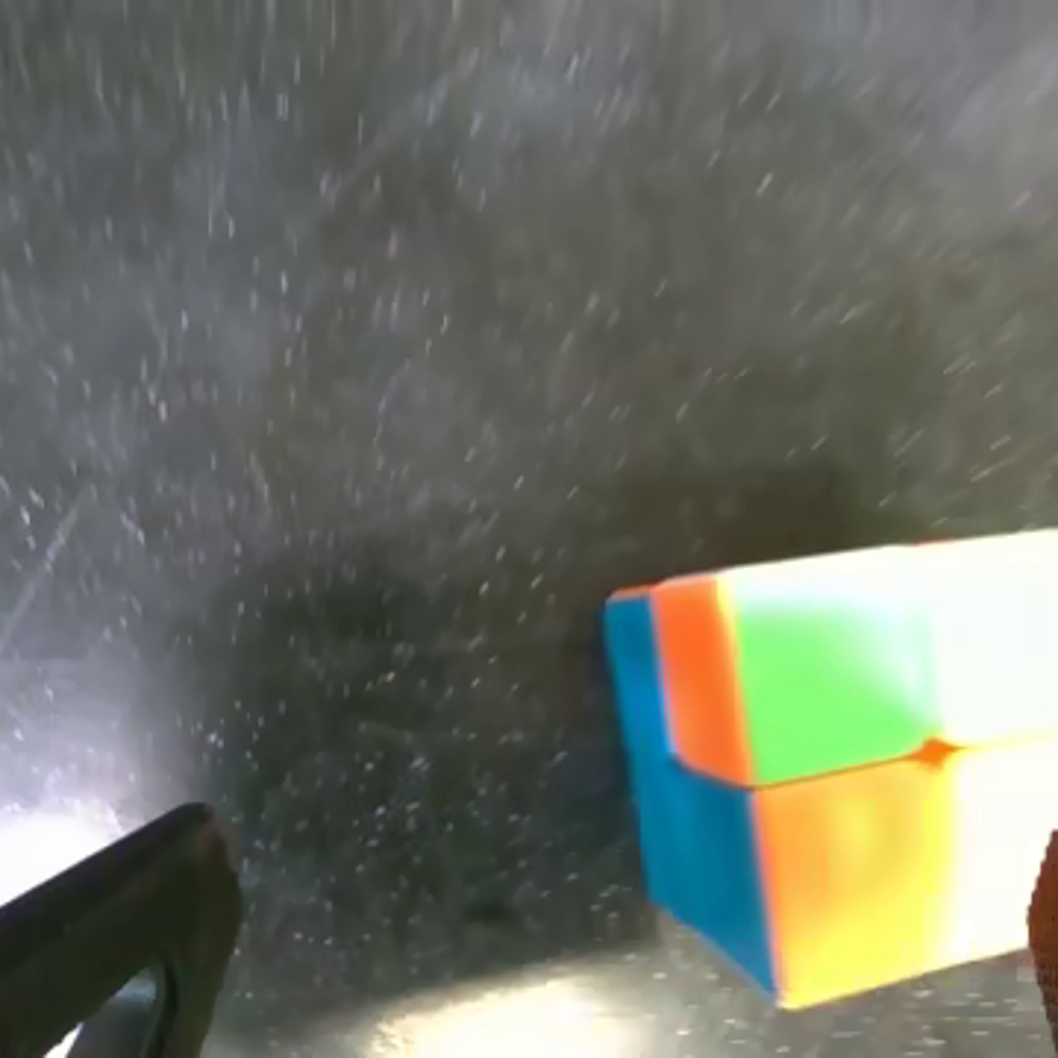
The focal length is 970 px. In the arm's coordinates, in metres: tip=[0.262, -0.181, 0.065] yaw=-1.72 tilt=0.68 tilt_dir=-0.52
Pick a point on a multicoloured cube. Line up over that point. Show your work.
Multicoloured cube: at (859, 756)
Spot straight below the gripper: (537, 773)
Error right in the image ≈ 0.029 m
Error up in the image ≈ 0.007 m
Image right, in the arm's axes = (cos(yaw), sin(yaw)) = (cos(-1.72), sin(-1.72)) = (-0.149, -0.989)
Image up, in the arm's axes = (-sin(yaw), cos(yaw)) = (0.989, -0.149)
Move = error right × image right + error up × image up = 0.029 × (-0.149, -0.989) + 0.007 × (0.989, -0.149) = (0.003, -0.030) m
Goal = tip + move = (0.262, -0.181) + (0.003, -0.030) = (0.265, -0.211) m
Distance to move = √(0.003² + (-0.030)²) = 0.030 m
Lined up already (within 0.02 m)? 0.030 ≥ 0.02, so no
